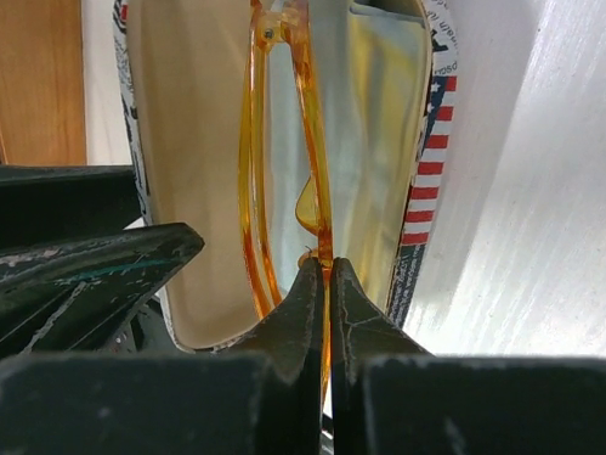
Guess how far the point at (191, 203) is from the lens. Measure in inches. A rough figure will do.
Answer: ~6 inches
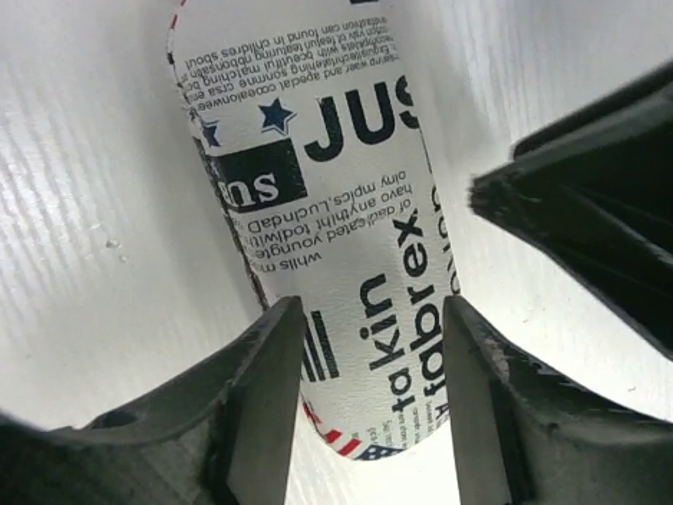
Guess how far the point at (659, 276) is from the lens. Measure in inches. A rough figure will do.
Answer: ~5 inches
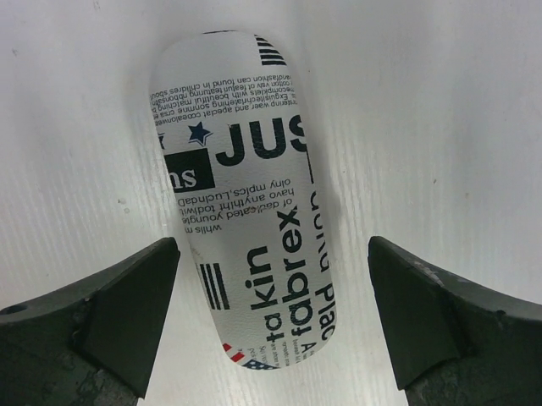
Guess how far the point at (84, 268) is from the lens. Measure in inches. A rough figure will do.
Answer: ~7 inches
